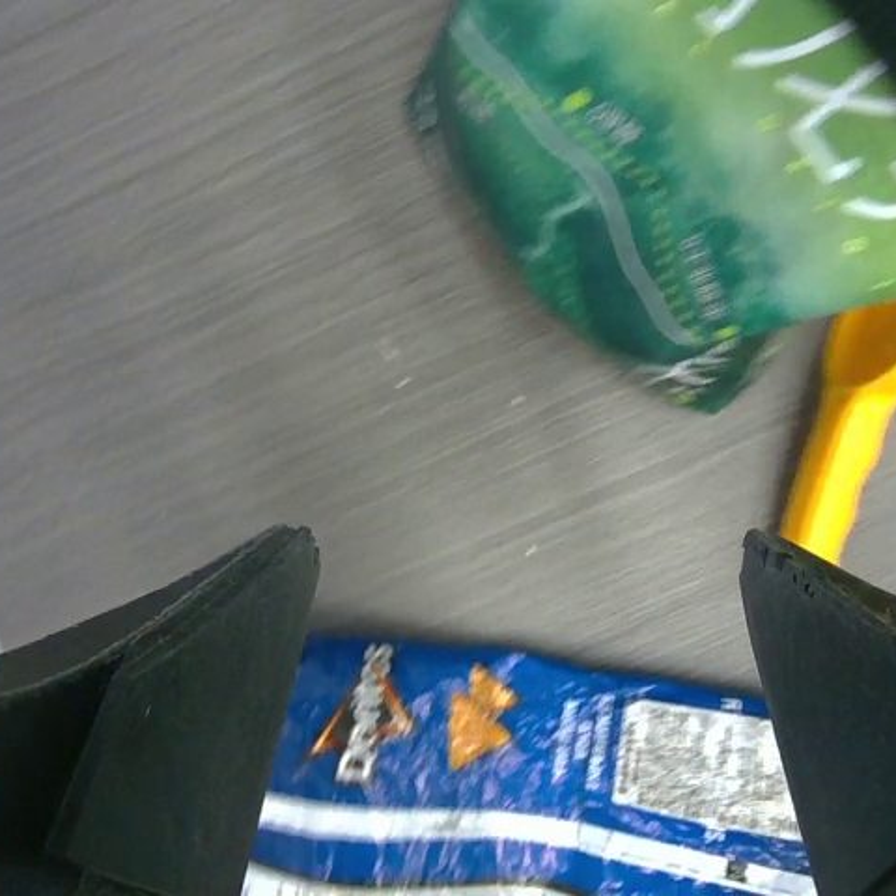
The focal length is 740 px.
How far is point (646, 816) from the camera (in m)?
0.34
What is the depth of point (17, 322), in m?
0.36
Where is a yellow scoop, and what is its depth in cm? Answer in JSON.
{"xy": [891, 350], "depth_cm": 30.8}
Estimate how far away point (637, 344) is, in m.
0.25
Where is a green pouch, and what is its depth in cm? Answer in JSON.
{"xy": [700, 176], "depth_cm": 22.2}
